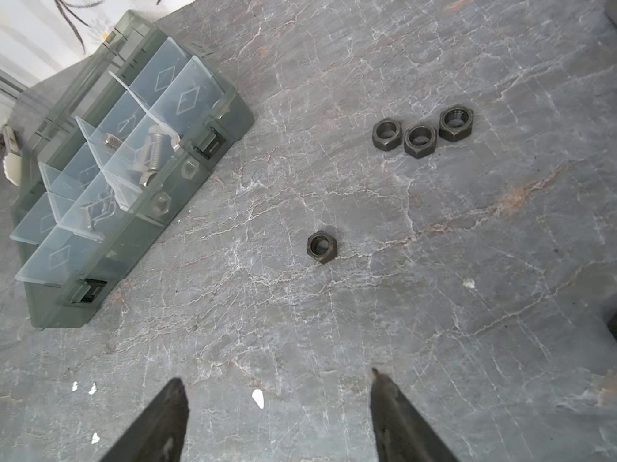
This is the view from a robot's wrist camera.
sideways offset of the single nut from fingertips (centimeters; use signs: + is right) ... +3.8
fingers to the single nut forward along the tool axis (centimeters) ... 14.2
